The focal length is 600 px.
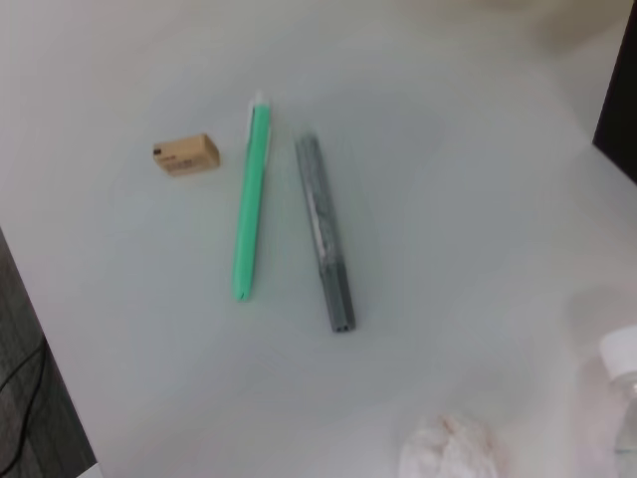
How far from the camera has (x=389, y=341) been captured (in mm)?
293

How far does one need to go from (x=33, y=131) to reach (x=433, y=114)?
0.264 m

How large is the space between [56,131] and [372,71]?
0.211m

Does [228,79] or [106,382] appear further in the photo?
[228,79]

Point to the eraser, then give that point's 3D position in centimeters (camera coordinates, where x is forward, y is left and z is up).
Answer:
[186, 153], at (34.2, 7.8, 4.9)

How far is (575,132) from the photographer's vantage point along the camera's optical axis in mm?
312

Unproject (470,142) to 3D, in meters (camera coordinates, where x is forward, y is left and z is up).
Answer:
(0.325, -0.078, 0.052)

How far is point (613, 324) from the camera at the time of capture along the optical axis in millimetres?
272

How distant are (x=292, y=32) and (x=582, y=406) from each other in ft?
0.897

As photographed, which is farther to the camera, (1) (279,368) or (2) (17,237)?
(2) (17,237)

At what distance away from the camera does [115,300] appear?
0.339 metres

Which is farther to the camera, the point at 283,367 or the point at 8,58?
the point at 8,58

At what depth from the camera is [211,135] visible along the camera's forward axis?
0.369 metres

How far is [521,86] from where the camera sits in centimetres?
33.1

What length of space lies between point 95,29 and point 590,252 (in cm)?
35.7

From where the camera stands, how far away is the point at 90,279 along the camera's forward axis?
0.348 metres

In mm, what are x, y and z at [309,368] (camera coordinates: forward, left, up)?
(297, 8, -63)

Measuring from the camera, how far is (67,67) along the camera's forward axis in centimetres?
42.3
